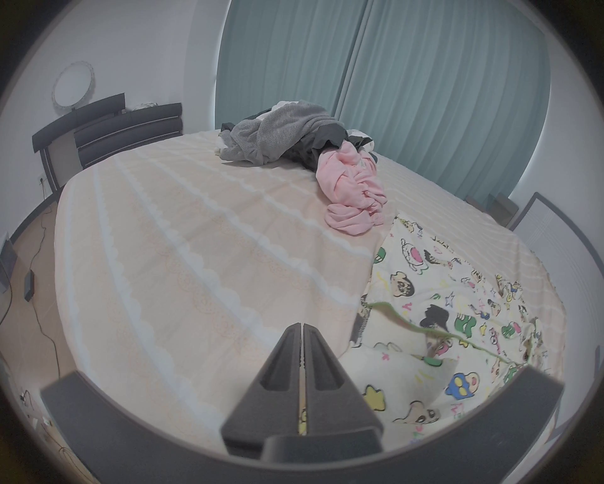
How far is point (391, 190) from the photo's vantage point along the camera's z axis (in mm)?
452

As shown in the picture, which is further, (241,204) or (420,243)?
(420,243)

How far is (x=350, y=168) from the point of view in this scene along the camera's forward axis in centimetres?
28.8

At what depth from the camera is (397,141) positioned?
107.3cm

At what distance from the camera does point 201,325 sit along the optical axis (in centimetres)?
11.3

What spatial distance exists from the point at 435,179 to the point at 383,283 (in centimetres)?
150.2

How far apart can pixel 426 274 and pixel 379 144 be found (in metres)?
1.367

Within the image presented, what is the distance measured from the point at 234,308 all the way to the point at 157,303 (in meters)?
0.074

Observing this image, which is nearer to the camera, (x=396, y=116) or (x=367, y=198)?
(x=367, y=198)

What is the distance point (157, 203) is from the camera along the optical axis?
0.655 feet

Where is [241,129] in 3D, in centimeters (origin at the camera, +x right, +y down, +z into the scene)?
(-13.5, -25.3, 30.8)

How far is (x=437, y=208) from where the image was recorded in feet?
1.606

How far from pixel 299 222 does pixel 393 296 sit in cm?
15.9

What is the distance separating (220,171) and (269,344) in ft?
1.105

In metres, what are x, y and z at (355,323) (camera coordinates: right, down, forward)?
(0.053, 0.079, 0.144)

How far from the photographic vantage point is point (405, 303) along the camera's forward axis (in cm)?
16.7

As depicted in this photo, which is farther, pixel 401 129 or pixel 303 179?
pixel 401 129

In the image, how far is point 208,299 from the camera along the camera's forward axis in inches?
5.15

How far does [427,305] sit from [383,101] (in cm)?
149.5

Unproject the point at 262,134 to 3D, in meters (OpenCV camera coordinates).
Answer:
(-0.082, -0.228, 0.303)

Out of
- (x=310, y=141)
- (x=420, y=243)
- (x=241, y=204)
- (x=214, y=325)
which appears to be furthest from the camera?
(x=310, y=141)

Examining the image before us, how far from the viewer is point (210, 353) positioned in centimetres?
10.0

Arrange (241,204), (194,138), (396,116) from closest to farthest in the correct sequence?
(241,204), (194,138), (396,116)
